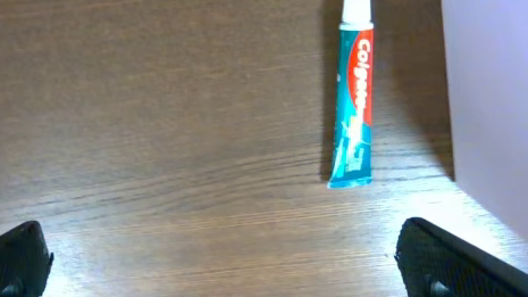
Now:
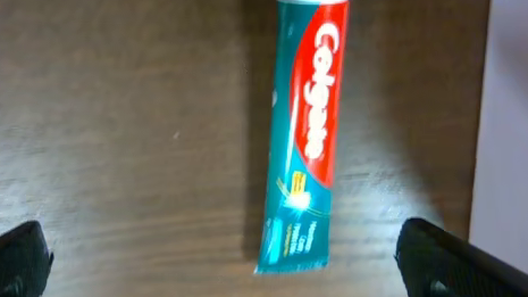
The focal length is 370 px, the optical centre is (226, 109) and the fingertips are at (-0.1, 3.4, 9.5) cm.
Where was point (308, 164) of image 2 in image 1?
[357, 110]
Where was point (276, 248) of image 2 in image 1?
[341, 166]
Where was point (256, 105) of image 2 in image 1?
[328, 85]
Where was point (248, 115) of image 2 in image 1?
[324, 90]
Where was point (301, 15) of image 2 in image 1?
[351, 36]
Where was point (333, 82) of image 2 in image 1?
[368, 67]
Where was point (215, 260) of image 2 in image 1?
[303, 182]
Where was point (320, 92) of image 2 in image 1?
[362, 71]
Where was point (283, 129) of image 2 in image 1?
[343, 93]
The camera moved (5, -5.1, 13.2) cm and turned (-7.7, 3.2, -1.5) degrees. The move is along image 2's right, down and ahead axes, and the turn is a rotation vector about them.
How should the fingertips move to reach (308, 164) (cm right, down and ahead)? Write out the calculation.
In image 1: (357, 110)
Lens distortion: small
Corrected for the turn = (357, 110) rotated by (7.7, -3.2, 1.5) degrees = (336, 64)
Parallax in y = 64 - 164 = -100 px
Pixels from centre = 64 - 109 = -45 px
Depth = (focal length * move down - pixels from centre * move ahead) / parallax = (370 * (-5.1) - (-45) * 13.2) / (-100) = (-1887 - (-594)) / (-100) = -1293 / (-100) = 12.9 cm
Right of the camera = (x - centre x) * depth / focal length = (308 - 226) * 12.9 / 370 = 2.9 cm
Down from the camera = (y - centre y) * depth / focal length = (164 - 109) * 12.9 / 370 = 1.9 cm
Offset = (right, down, depth) - fingertips = (2.9, 1.9, 12.9) - (-0.1, 3.4, 9.5) = (3.0, -1.5, 3.4) cm
Would closing now pinch that exact spot? no
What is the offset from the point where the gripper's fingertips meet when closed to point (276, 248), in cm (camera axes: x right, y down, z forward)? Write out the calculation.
In image 1: (341, 166)
Lens distortion: small
Corrected for the turn = (341, 166) rotated by (7.7, -3.2, 1.5) degrees = (317, 118)
Parallax in y = 118 - 248 = -130 px
Pixels from centre = 118 - 109 = 9 px
Depth = (focal length * move down - pixels from centre * move ahead) / parallax = (370 * (-5.1) - 9 * 13.2) / (-130) = (-1887 - 118.8) / (-130) = -2005.8 / (-130) = 15.4 cm
Right of the camera = (x - centre x) * depth / focal length = (276 - 226) * 15.4 / 370 = 2.1 cm
Down from the camera = (y - centre y) * depth / focal length = (248 - 109) * 15.4 / 370 = 5.8 cm
Offset = (right, down, depth) - fingertips = (2.1, 5.8, 15.4) - (-0.1, 3.4, 9.5) = (2.2, 2.4, 5.9) cm
Would closing now pinch that exact spot? no
